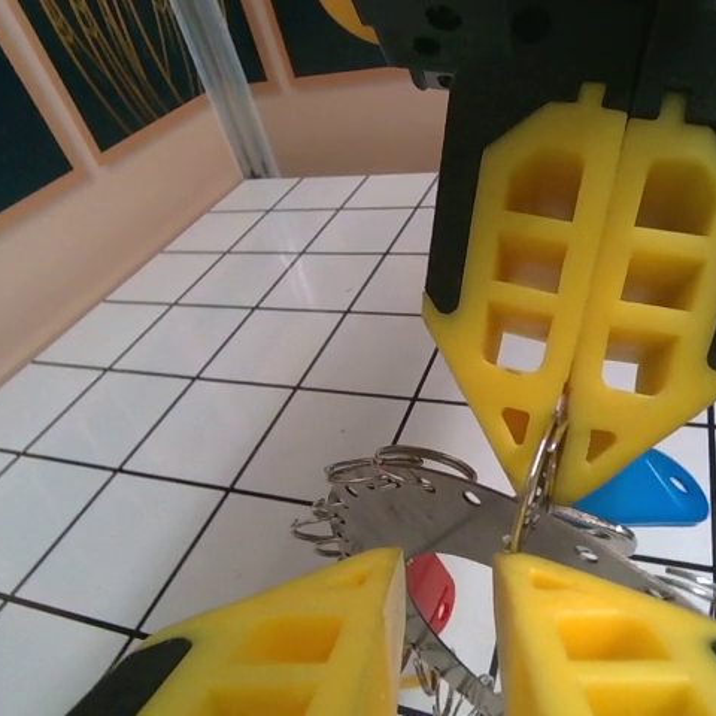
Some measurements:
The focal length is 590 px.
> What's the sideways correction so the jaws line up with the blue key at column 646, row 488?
1.7 inches right
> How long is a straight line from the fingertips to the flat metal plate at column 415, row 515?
0.7 inches
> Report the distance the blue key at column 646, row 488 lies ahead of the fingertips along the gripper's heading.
1.2 inches
